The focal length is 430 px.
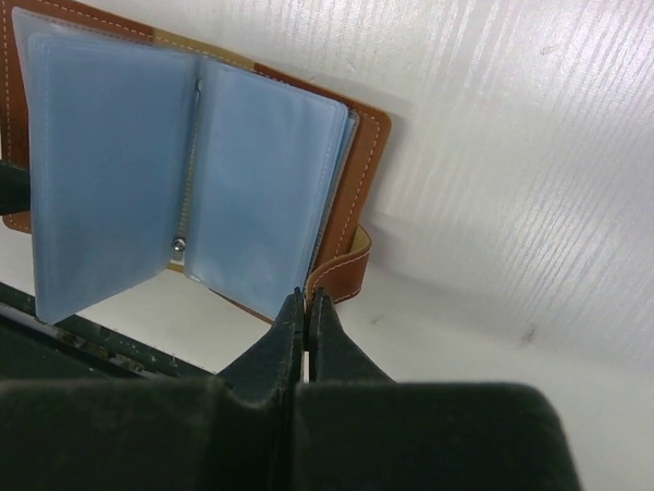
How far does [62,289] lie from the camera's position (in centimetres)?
14.5

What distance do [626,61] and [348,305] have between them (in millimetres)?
133

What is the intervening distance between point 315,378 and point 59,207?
0.337 ft

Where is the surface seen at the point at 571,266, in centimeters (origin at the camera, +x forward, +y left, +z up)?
(15.9, -9.2, -0.8)

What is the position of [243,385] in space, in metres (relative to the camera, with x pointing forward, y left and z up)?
(0.075, 0.015, -0.025)

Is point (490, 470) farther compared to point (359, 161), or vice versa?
point (359, 161)

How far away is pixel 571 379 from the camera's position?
6.84 inches

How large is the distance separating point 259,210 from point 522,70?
105 mm

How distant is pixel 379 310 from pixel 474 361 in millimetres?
47

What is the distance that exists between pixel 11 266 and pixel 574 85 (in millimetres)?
290

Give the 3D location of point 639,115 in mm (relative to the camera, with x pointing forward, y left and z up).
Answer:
(137, -101, 42)

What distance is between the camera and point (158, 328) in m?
0.228

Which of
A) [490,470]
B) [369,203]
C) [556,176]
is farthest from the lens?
[369,203]

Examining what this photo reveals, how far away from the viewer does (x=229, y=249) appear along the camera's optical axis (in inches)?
6.91

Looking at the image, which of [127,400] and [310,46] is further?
[310,46]

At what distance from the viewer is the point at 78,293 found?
151mm

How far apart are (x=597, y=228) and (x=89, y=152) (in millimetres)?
174

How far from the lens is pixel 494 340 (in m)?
0.177

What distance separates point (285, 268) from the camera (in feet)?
0.561

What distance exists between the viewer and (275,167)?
0.158 meters

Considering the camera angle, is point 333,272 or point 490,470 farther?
point 333,272

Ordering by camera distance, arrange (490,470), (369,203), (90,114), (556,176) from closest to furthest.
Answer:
(490,470) < (90,114) < (556,176) < (369,203)

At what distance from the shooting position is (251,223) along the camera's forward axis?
0.168m
